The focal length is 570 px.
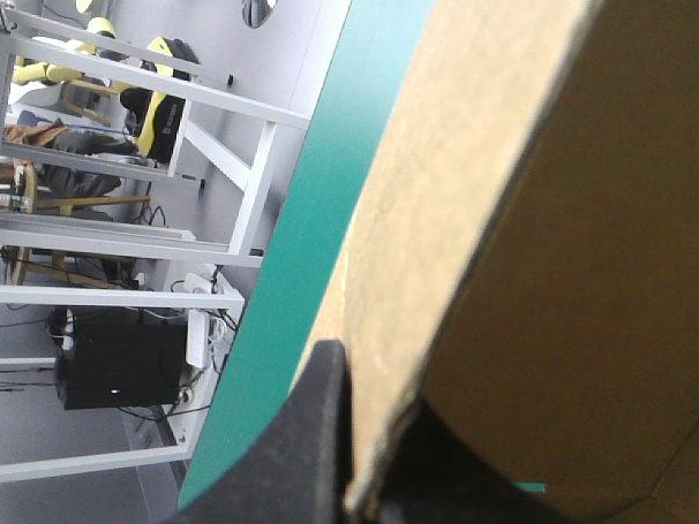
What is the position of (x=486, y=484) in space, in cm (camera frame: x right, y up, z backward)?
(1.6, -2.6, -6.9)

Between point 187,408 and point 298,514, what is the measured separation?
8.157 feet

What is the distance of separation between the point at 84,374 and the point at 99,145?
4.698ft

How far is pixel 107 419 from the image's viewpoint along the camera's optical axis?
8.776ft

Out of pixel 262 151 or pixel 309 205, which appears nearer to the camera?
pixel 309 205

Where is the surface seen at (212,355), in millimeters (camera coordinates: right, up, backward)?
(-536, -365, -2263)

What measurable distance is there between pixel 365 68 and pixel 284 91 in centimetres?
171.0

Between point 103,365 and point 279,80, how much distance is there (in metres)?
1.266

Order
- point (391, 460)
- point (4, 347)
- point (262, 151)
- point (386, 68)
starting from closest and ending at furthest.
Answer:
point (391, 460)
point (386, 68)
point (262, 151)
point (4, 347)

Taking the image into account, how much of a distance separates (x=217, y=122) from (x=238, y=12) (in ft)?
1.616

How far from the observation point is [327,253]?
1.512 feet

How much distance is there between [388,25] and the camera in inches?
16.99

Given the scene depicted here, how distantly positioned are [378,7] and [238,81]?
209.8cm

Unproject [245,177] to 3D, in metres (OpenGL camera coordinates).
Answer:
(-0.391, 0.316, -2.120)

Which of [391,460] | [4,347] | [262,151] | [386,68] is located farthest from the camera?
[4,347]

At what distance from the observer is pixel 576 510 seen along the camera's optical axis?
210 millimetres

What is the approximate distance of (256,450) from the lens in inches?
3.13

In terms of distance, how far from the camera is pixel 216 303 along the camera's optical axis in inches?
85.42

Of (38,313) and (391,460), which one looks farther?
(38,313)

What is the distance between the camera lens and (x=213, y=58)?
263.6 cm

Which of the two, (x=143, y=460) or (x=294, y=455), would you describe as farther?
(x=143, y=460)

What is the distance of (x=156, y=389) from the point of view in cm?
232.9

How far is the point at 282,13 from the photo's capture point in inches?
84.65
